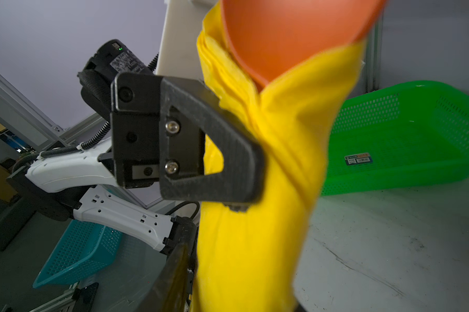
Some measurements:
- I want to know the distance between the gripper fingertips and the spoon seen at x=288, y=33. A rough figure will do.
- approx 10 centimeters
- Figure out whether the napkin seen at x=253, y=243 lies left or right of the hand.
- Right, as far as I can tell.
